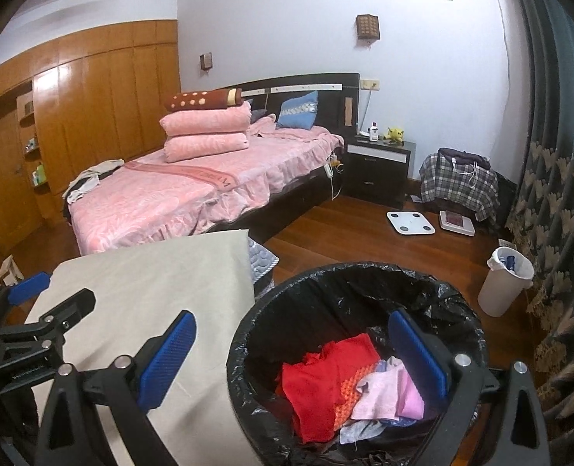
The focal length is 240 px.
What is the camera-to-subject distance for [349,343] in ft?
1.173

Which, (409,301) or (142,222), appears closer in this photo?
(409,301)

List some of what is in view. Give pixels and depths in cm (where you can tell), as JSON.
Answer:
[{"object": "patterned curtain", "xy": [564, 211]}, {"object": "white scale", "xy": [410, 223], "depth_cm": 148.5}, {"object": "black-lined trash bin", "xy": [350, 268], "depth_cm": 38.8}, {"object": "dark nightstand", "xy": [381, 164], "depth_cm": 160.4}, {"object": "small white bin", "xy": [505, 285]}, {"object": "red cloth", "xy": [323, 382], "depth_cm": 26.3}]

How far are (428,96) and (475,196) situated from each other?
86.6 cm

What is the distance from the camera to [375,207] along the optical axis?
68.32 inches

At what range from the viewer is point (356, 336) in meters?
0.389

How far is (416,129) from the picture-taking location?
1.615 meters

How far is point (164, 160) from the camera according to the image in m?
1.639

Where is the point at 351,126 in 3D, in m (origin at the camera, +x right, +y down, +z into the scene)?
(0.560, -0.940, 1.890)

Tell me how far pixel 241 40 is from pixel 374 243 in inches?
106.22

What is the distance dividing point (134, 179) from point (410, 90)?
6.969 feet

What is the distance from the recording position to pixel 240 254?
487 millimetres

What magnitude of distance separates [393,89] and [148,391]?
7.100ft

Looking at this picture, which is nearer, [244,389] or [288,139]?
[244,389]

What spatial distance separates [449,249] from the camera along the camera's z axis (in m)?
1.235

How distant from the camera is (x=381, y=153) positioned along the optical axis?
156.9 cm

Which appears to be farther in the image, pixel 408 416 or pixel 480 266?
pixel 480 266

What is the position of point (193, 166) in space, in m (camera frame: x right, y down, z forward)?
(-0.547, -0.390, 1.289)
